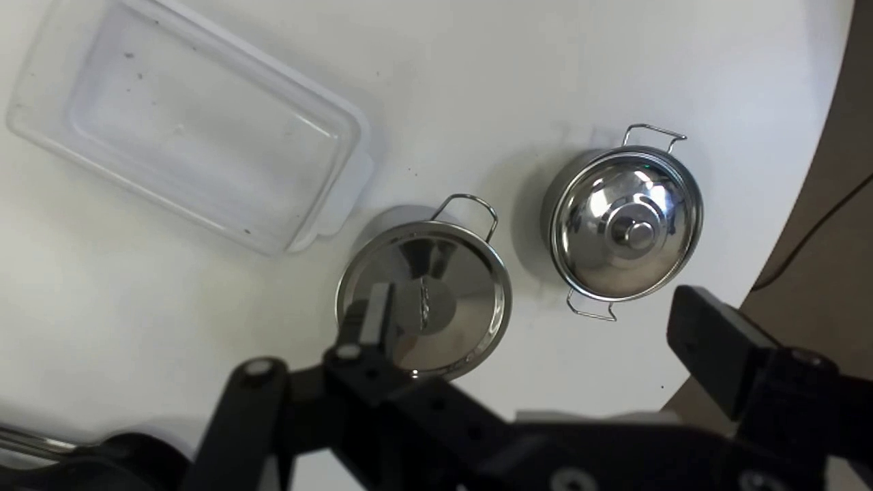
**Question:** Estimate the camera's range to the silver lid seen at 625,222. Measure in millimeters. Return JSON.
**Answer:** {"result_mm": 305}

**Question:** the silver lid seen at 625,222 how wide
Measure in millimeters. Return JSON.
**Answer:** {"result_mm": 101}

